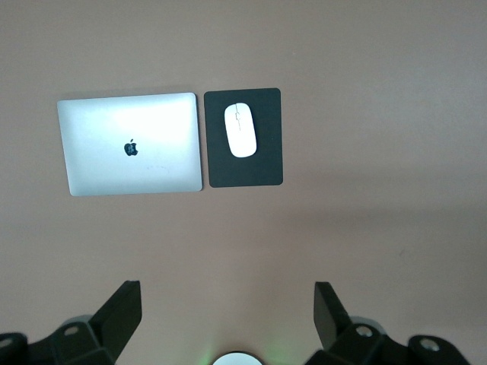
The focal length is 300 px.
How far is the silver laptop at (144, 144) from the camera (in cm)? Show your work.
Physical size: about 30.2 cm
Opposite edges: (64, 149), (198, 141)
Apparent size = sqrt((198 - 64)^2 + (149 - 141)^2) = 134 px
Distance = focal length * physical size / apparent size = 300 * 30.2 / 134 = 67.6 cm
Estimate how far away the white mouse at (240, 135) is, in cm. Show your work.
Physical size: about 11.3 cm
Opposite edges: (235, 104), (245, 157)
Apparent size = sqrt((245 - 235)^2 + (157 - 104)^2) = 54 px
Distance = focal length * physical size / apparent size = 300 * 11.3 / 54 = 62.8 cm
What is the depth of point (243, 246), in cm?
68.2
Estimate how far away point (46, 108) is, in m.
0.64
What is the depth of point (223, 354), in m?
0.73
